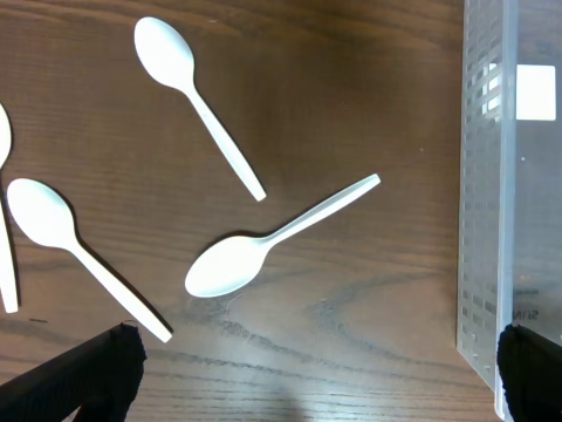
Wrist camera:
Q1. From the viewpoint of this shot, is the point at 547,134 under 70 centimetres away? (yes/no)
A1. Yes

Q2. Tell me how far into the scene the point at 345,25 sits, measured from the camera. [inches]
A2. 11.8 inches

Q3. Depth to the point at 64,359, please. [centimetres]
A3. 7.6 centimetres

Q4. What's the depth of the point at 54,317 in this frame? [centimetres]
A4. 30.6 centimetres

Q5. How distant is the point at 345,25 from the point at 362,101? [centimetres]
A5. 6.2 centimetres

